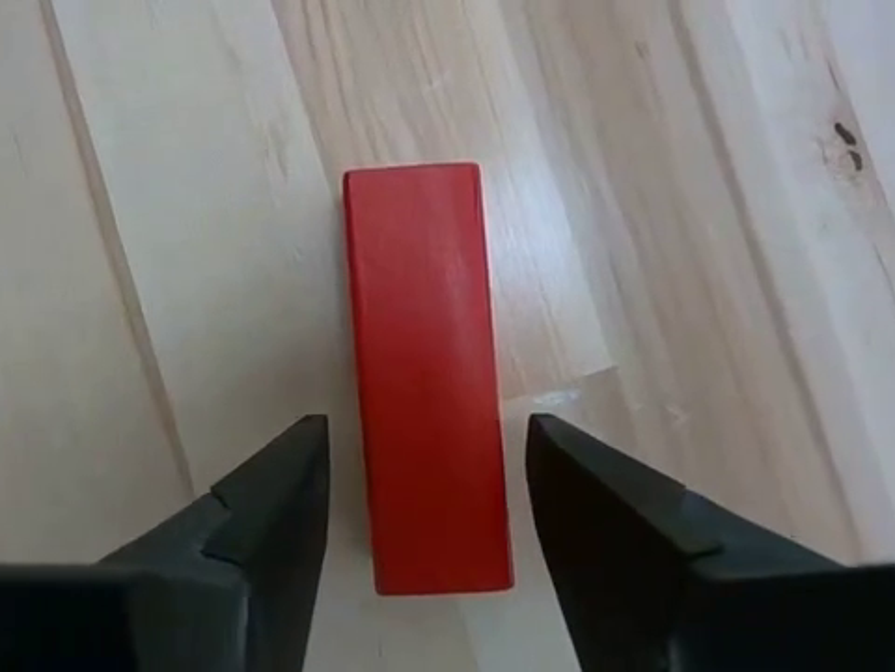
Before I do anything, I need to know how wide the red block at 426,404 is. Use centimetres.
around 2.4 cm
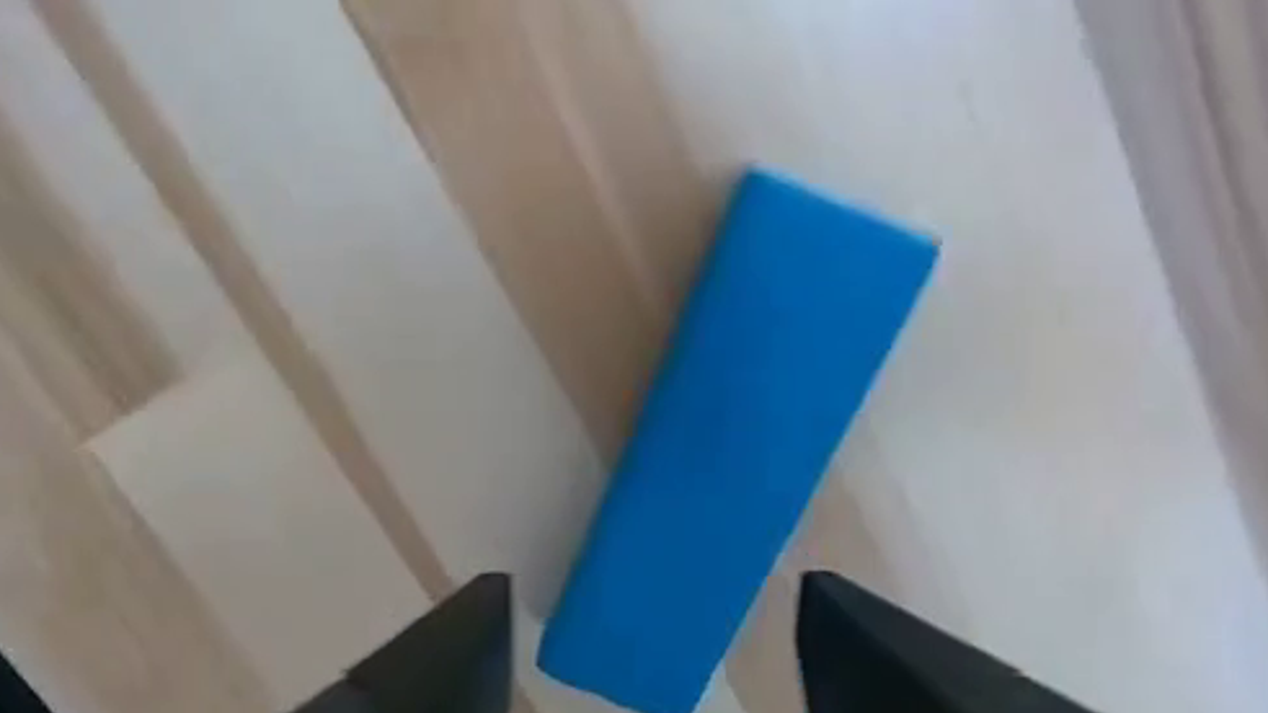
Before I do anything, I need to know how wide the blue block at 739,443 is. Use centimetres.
around 2.9 cm
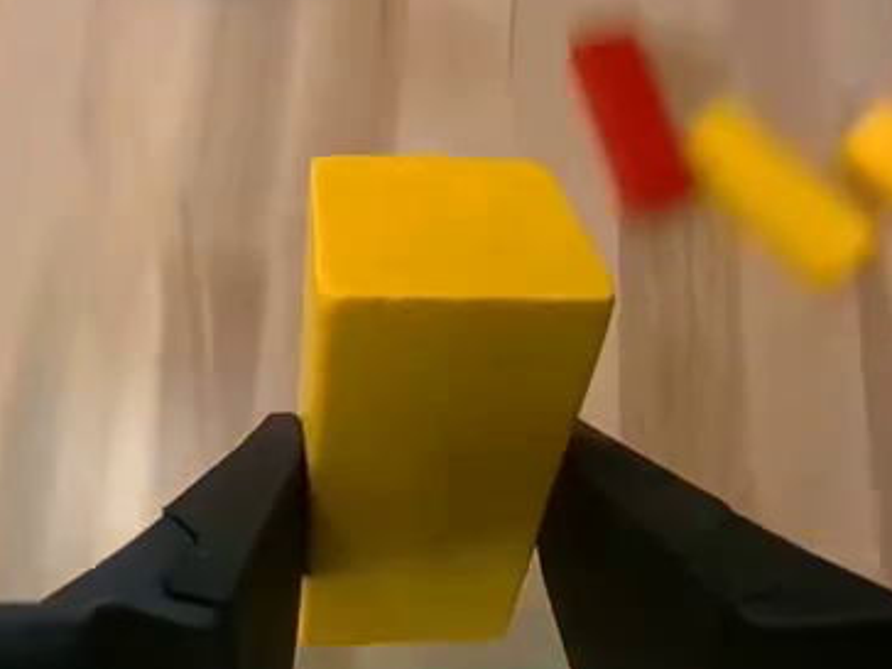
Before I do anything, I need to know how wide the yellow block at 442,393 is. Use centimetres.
around 2.9 cm
